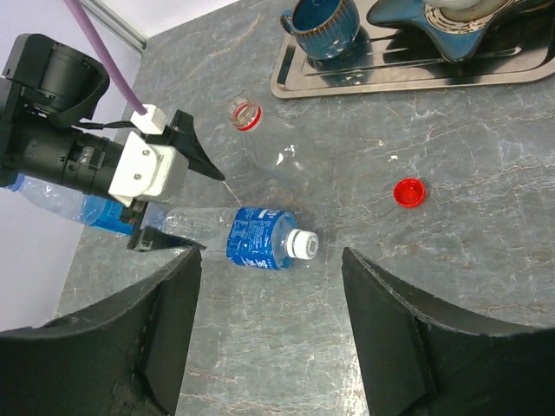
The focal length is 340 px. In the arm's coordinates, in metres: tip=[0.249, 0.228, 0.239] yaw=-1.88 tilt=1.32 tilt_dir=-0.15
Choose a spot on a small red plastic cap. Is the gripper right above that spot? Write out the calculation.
Small red plastic cap: at (405, 191)
Where the gripper would land: (400, 308)
Error right in the picture ≈ 0.024 m
Error up in the picture ≈ 0.115 m
Picture right, in the arm's axes = (cos(yaw), sin(yaw)) = (cos(-1.88), sin(-1.88)) = (-0.304, -0.953)
Picture up, in the arm's axes = (-sin(yaw), cos(yaw)) = (0.953, -0.304)
Move = error right · picture right + error up · picture up = 0.024 · (-0.304, -0.953) + 0.115 · (0.953, -0.304) = (0.102, -0.058) m
Target = tip + move = (0.249, 0.228) + (0.102, -0.058) = (0.351, 0.170) m
Length of the move = √(0.102² + (-0.058)²) = 0.117 m
Lined up (within 0.02 m)? 0.117 ≥ 0.02, so no
